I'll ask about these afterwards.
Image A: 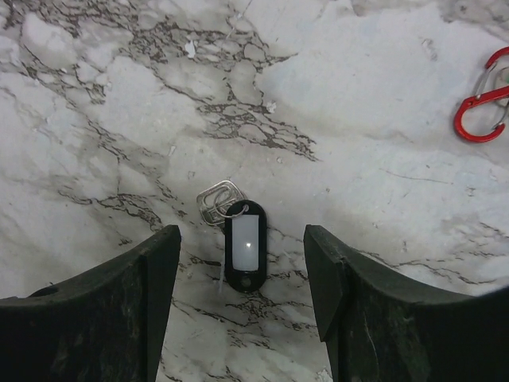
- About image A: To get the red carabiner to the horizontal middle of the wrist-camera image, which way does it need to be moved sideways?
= left
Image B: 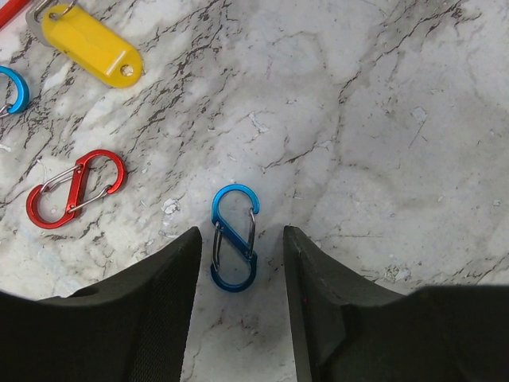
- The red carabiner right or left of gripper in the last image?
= left
